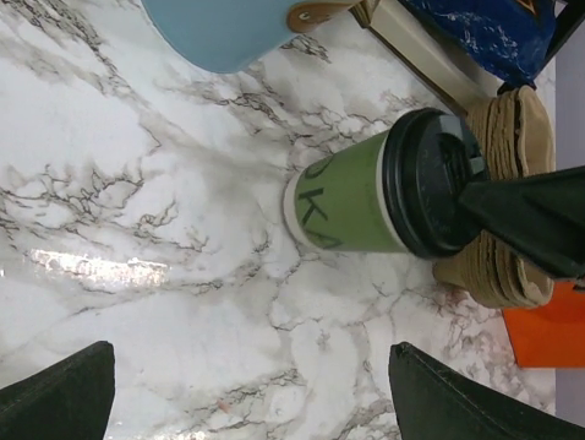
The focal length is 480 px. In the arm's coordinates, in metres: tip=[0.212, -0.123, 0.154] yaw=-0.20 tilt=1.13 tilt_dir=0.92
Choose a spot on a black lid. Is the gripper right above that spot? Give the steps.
Black lid: at (433, 157)
Spot straight below the gripper: (79, 344)
Error right in the picture ≈ 0.146 m
Error up in the picture ≈ 0.103 m
Picture right, in the arm's axes = (cos(yaw), sin(yaw)) = (cos(-0.20), sin(-0.20)) = (0.980, -0.199)
Picture up, in the arm's axes = (-sin(yaw), cos(yaw)) = (0.199, 0.980)
Move = error right × picture right + error up × picture up = 0.146 × (0.980, -0.199) + 0.103 × (0.199, 0.980) = (0.164, 0.072) m
Goal = tip + move = (0.212, -0.123) + (0.164, 0.072) = (0.376, -0.051) m
Distance to move = √(0.164² + 0.072²) = 0.179 m
Lined up (within 0.02 m)? 0.179 ≥ 0.02, so no
